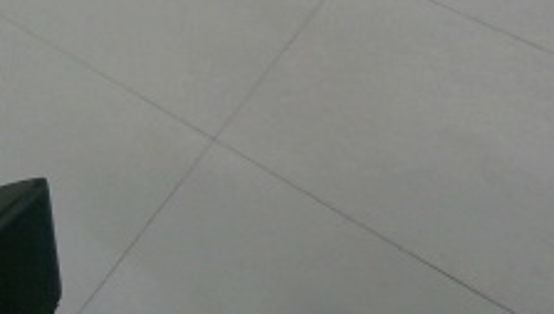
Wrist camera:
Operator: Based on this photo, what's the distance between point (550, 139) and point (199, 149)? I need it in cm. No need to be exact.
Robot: 12 centimetres
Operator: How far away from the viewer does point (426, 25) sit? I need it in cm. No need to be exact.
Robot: 21 centimetres
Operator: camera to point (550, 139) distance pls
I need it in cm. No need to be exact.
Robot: 18 centimetres
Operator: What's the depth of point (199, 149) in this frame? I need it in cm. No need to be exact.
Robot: 19 centimetres
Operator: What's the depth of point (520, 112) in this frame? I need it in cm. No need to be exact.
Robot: 19 centimetres
